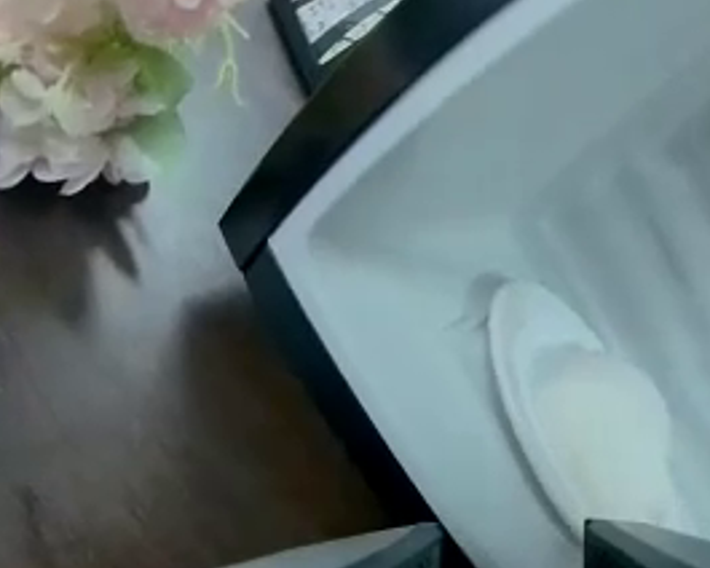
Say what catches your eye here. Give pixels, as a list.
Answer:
- plate [561,405]

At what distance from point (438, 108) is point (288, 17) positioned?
0.862 ft

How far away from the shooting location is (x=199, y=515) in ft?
0.418

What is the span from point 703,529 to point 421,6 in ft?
1.293

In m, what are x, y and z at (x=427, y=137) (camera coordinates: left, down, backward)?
(-0.017, -0.039, -0.105)

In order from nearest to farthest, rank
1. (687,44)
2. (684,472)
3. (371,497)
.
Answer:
(687,44) < (371,497) < (684,472)

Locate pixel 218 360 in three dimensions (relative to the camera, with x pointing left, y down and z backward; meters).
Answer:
(0.053, 0.028, -0.161)

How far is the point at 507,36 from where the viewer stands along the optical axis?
0.077 metres

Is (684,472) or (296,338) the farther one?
(684,472)

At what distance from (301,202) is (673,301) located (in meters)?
0.243

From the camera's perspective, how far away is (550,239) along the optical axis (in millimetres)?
261

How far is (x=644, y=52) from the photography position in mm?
93

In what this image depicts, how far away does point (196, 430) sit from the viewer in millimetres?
143

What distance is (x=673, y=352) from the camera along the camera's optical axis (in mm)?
217

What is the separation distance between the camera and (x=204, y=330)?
6.45 inches

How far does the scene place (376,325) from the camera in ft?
0.450

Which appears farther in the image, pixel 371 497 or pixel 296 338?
pixel 371 497

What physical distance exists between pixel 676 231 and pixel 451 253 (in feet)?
0.543
